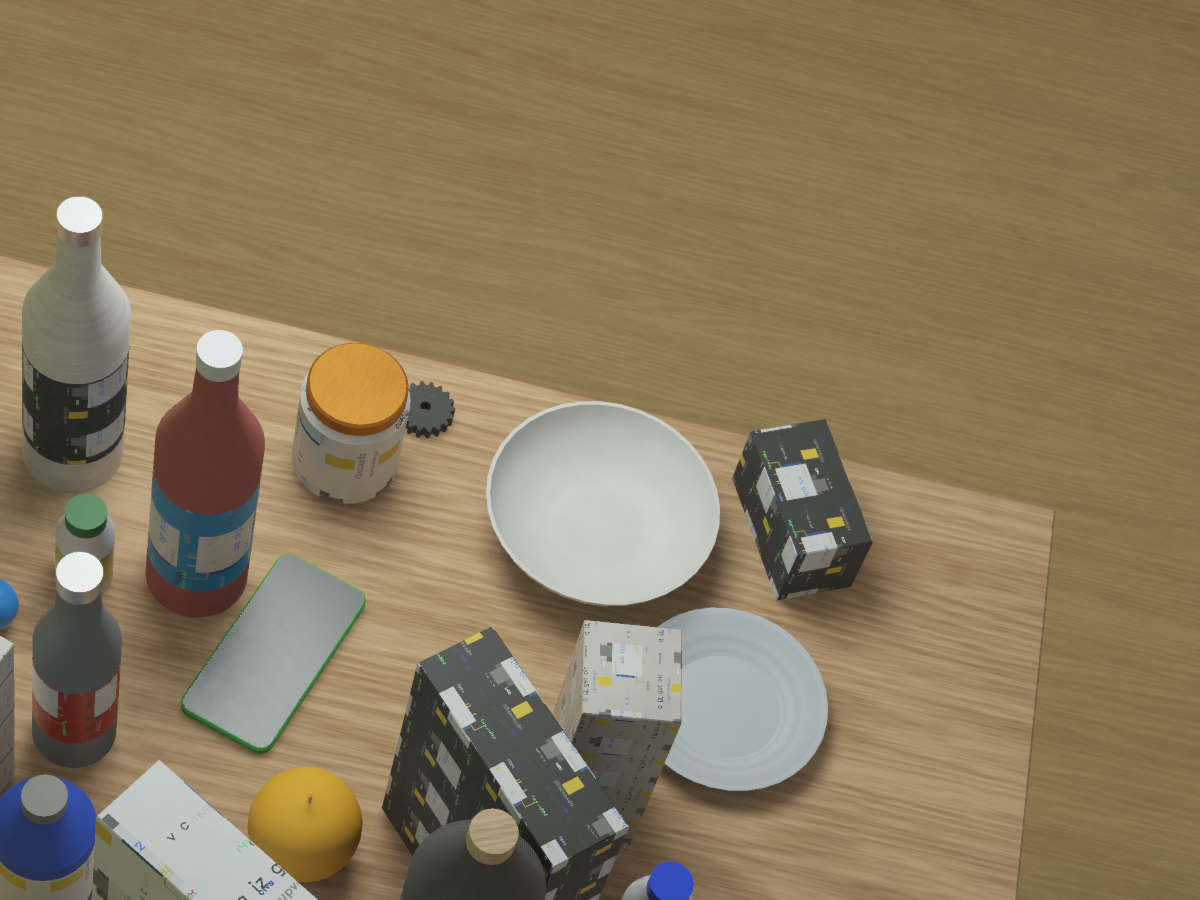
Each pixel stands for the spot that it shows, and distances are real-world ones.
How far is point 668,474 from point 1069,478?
41.58 inches

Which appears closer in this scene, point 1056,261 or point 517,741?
point 517,741

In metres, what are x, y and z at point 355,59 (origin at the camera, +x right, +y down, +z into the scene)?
(-0.284, -0.454, 3.334)

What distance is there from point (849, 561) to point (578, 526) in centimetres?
21.1

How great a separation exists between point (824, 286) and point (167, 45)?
80.4 centimetres

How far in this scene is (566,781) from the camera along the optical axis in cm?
185.5

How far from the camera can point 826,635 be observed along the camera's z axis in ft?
7.255

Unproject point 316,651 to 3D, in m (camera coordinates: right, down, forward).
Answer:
(-0.210, 0.149, 2.120)

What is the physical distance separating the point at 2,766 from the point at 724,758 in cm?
52.7

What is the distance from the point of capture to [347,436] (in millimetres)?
2122

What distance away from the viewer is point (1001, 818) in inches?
84.73

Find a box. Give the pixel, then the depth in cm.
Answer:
[501, 763], 185.4 cm

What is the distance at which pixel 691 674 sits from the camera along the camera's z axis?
216.8 centimetres

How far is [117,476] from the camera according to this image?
218.0 cm

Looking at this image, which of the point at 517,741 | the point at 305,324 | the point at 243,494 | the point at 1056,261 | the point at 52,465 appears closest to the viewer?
the point at 517,741

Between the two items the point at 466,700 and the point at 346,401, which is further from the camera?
the point at 346,401

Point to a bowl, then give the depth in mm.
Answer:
(602, 503), 2236 mm

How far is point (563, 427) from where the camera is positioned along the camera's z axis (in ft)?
7.344

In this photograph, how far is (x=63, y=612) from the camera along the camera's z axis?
1891 millimetres
